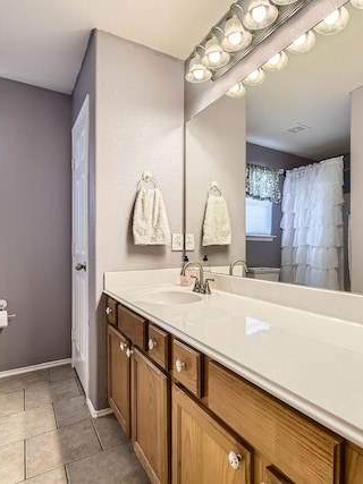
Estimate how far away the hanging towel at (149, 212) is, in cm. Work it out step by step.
Endpoints: (151, 188), (151, 245)
True size ~ 36.2 cm
Apparent size = 245 - 188 = 57 px
Focal length ~ 300 px
Distance = focal length * true size / apparent size = 300 * 36.2 / 57 = 190.5 cm
